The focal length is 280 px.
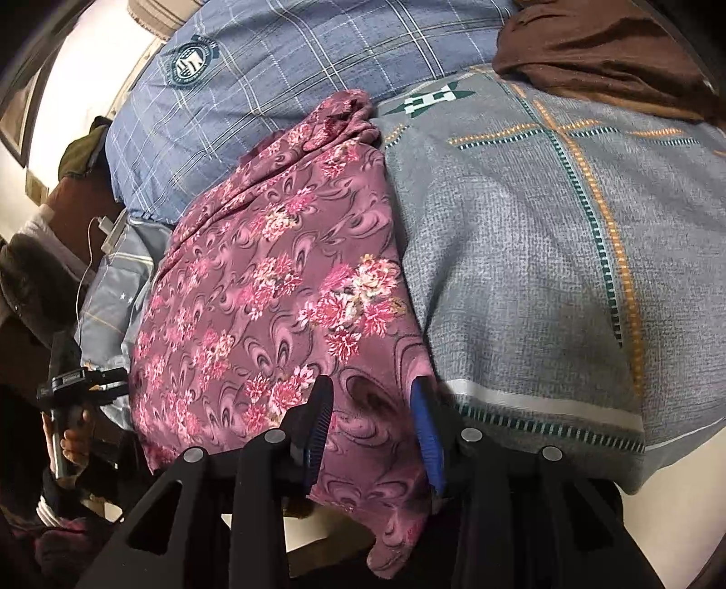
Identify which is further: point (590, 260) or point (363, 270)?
point (363, 270)

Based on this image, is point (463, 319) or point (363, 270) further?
point (363, 270)

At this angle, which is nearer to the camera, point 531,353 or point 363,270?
point 531,353

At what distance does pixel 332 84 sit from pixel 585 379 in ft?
1.590

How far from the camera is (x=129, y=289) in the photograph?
0.475 m

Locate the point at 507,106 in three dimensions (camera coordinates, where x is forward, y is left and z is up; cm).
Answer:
(15.4, -10.9, 15.9)

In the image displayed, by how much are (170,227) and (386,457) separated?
755 millimetres

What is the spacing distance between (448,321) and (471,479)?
72 millimetres

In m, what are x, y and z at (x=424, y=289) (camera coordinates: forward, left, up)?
(0.131, -0.027, 0.010)

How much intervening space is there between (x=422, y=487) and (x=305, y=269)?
0.144 meters

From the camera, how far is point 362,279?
150 millimetres

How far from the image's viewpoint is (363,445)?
11.8 cm

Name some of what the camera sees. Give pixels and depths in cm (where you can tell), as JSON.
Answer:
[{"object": "blue checked pillow", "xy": [282, 86], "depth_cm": 34.6}, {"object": "brown cloth", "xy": [599, 50]}]

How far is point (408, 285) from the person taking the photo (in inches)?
5.42

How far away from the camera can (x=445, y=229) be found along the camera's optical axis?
0.134 m

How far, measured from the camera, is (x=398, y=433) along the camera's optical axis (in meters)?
0.115

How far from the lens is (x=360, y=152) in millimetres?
199

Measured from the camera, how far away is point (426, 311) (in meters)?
0.128
